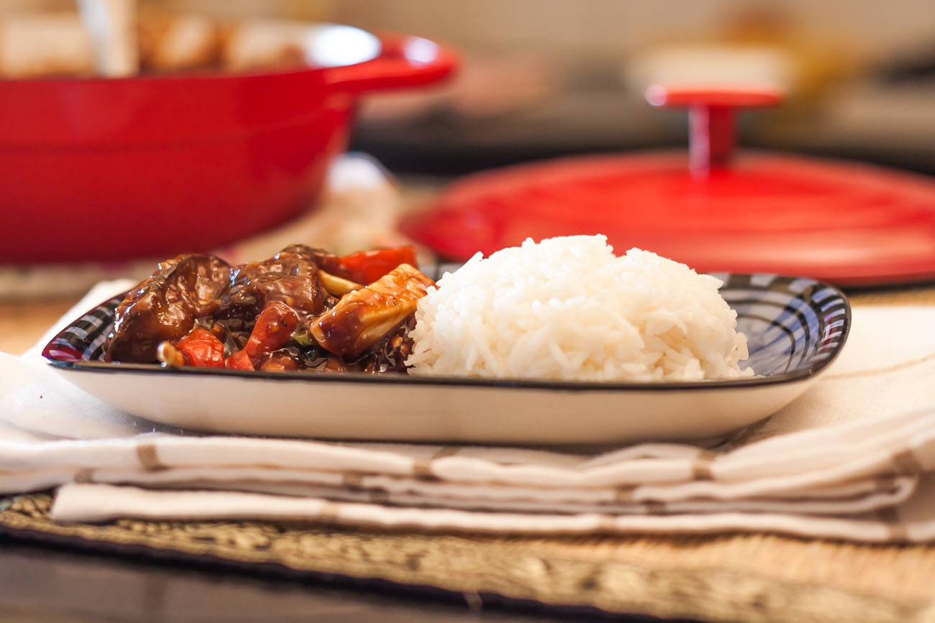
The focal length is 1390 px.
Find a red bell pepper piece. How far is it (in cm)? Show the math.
Position in the image: (376, 262)
Opposite edges: (344, 270), (414, 253)
Apparent size = sqrt((414 - 344)^2 + (270 - 253)^2) = 72 px
Actual size ≈ 2.4 cm
Depth = focal length * actual size / apparent size = 1390 * 2.4 / 72 = 46.3 cm
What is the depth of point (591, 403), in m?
0.375
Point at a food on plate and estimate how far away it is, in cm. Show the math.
Position in the image: (440, 320)
Opposite edges: (118, 310), (735, 320)
Apparent size = sqrt((735 - 118)^2 + (320 - 310)^2) = 617 px
Actual size ≈ 18.1 cm
Depth = focal length * actual size / apparent size = 1390 * 18.1 / 617 = 40.8 cm
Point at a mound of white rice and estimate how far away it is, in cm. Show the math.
Position in the image: (577, 317)
Opposite edges: (417, 314), (734, 322)
Apparent size = sqrt((734 - 417)^2 + (322 - 314)^2) = 317 px
Actual size ≈ 9.0 cm
Depth = focal length * actual size / apparent size = 1390 * 9.0 / 317 = 39.5 cm
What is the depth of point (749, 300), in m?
0.463
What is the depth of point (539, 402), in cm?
37.7
